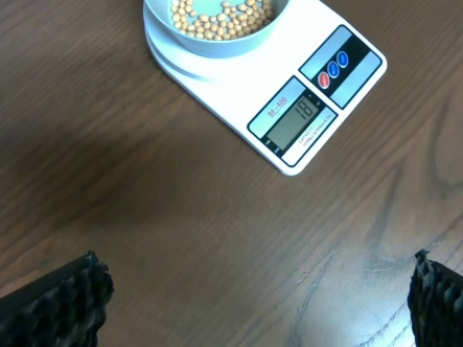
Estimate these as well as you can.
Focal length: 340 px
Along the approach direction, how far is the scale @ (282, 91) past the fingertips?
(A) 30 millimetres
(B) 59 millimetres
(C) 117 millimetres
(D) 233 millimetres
(D) 233 millimetres
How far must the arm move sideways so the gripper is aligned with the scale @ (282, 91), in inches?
0.7 inches right.
